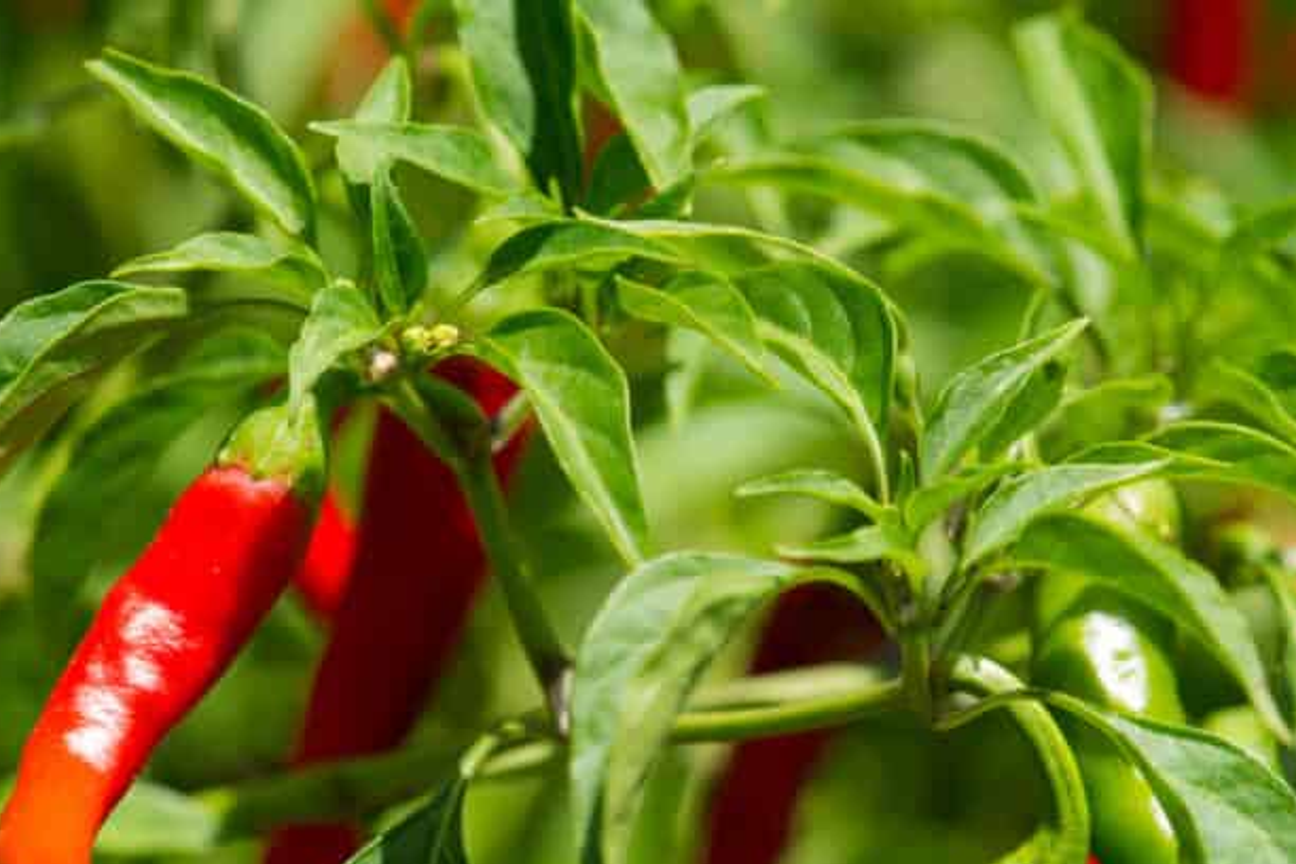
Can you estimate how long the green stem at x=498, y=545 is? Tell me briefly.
My estimate is 1.9 inches.
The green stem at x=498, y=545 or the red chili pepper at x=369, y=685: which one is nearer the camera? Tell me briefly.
The green stem, I think.
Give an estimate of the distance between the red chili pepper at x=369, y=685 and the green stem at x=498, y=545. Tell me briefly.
That's roughly 3.4 inches.
